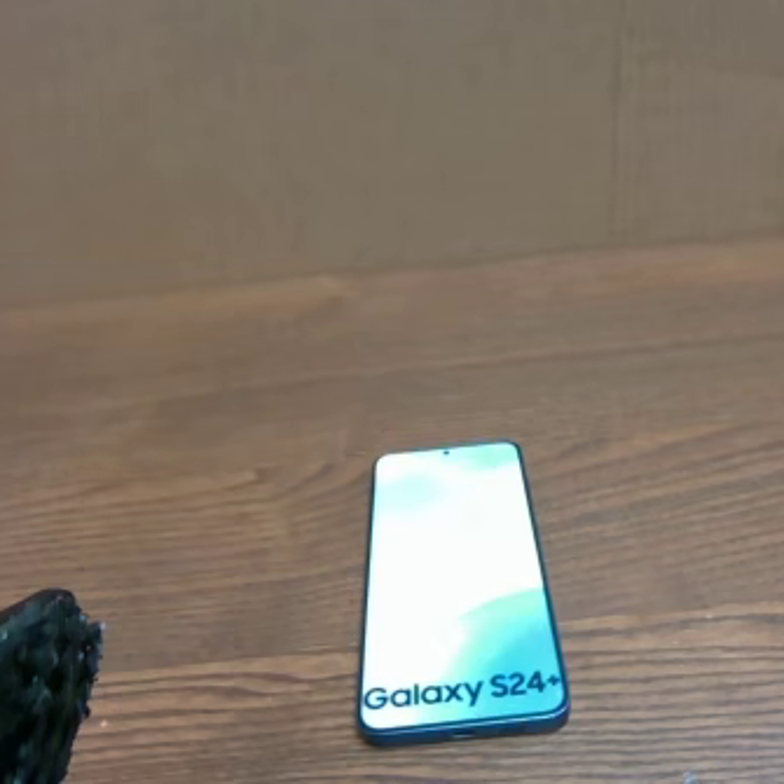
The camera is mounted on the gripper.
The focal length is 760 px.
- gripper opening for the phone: 7.3 centimeters
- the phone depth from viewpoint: 28.1 centimeters
